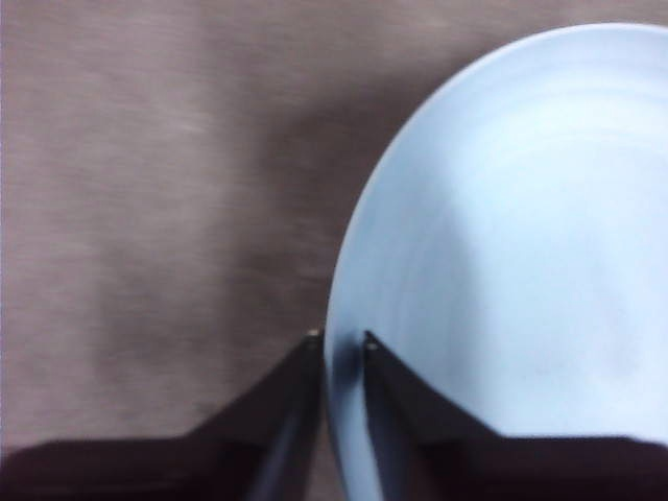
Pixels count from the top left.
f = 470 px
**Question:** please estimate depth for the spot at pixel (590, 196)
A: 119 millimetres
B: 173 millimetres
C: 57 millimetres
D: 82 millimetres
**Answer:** B

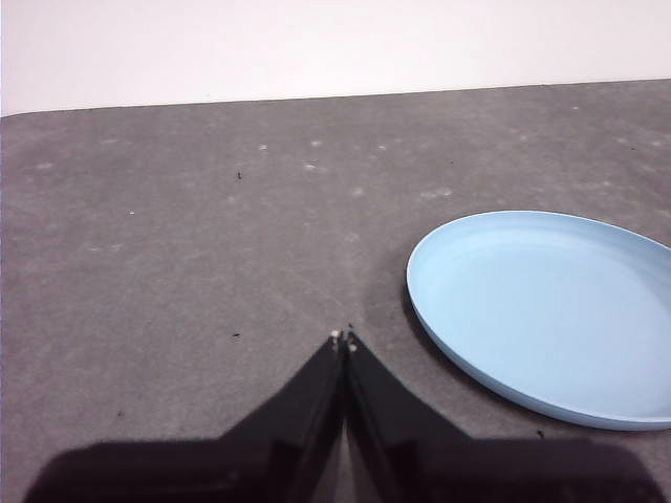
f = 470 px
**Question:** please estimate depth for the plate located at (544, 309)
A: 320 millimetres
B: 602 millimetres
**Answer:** A

